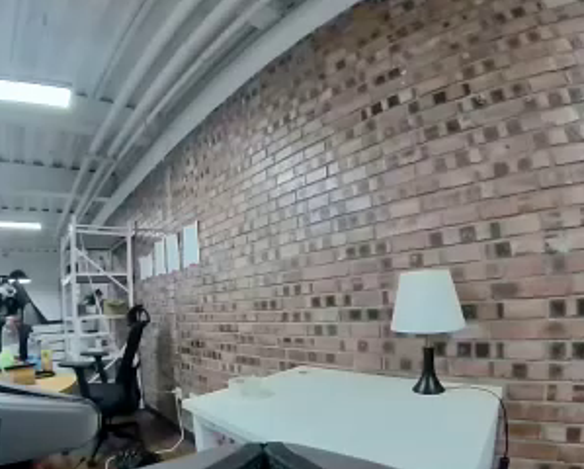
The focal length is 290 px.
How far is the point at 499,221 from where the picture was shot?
0.80m

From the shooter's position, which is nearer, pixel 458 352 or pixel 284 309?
pixel 458 352

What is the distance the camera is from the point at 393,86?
1.10 m

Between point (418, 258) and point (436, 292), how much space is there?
22.8 centimetres

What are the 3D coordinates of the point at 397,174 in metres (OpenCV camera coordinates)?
(0.375, -0.219, 1.049)

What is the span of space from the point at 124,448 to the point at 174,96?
9.148 feet

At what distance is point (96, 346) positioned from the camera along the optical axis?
2387 mm

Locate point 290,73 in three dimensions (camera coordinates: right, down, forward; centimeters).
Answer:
(0.0, -84.5, 150.4)

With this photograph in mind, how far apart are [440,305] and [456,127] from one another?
595 mm

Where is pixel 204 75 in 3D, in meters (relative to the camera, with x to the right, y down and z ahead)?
(-0.636, -1.231, 2.126)

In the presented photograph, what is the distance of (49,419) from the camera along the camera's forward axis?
96 millimetres

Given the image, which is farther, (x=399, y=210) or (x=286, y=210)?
(x=286, y=210)

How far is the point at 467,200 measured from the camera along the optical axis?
87.7cm

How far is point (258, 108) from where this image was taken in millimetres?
1640

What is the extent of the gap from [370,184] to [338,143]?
247mm

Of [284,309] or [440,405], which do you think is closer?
[440,405]

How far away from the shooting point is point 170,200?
227.6 centimetres

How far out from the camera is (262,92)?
64.24 inches

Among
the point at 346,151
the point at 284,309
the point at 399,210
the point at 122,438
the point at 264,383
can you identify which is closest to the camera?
the point at 264,383

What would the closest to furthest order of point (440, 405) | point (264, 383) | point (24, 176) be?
point (440, 405) → point (264, 383) → point (24, 176)

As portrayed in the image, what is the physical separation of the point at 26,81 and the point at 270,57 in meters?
1.43

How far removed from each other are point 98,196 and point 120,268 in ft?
4.41

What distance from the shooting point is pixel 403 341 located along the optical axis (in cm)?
94.1
